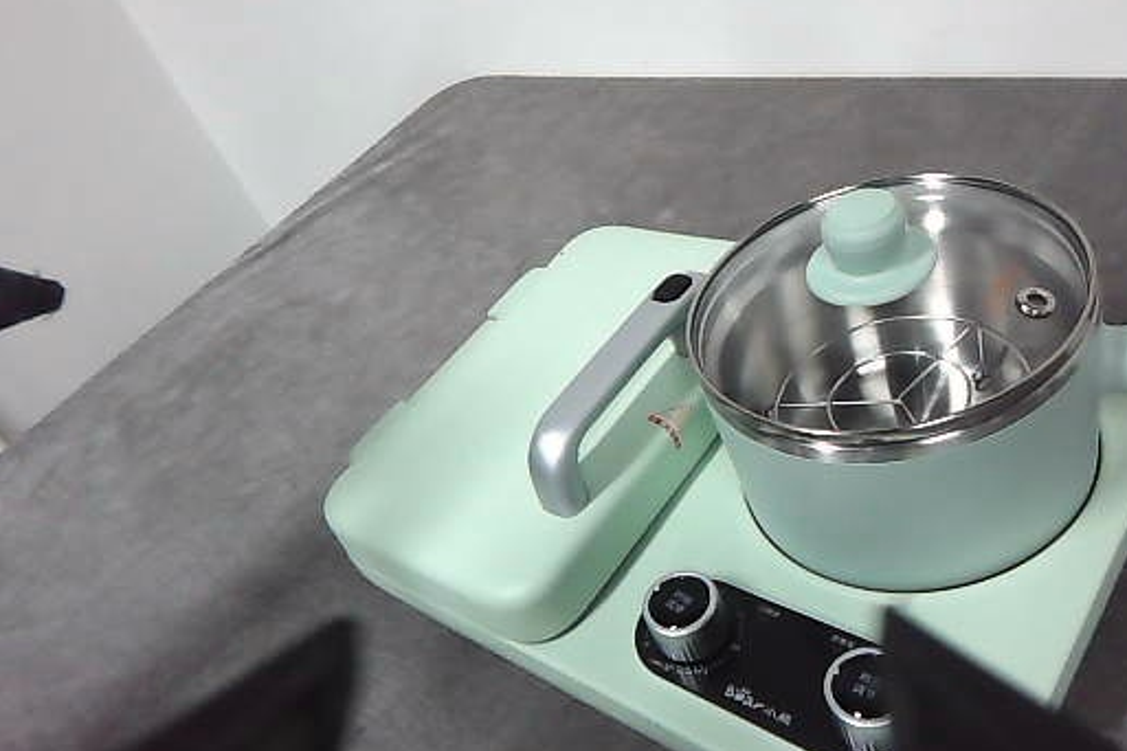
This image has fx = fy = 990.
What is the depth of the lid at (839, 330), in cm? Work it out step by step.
Real size ≈ 15.1 cm
Edges: (697, 366), (1093, 267)
Size in pixels = √((1093 - 697)² + (366 - 267)²) = 408 px
Distance = focal length · real size / size in pixels = 990 · 15.1 / 408 = 36.6 cm
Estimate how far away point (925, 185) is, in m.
0.420
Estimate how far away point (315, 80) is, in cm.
132.0
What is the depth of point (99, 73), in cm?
129.6
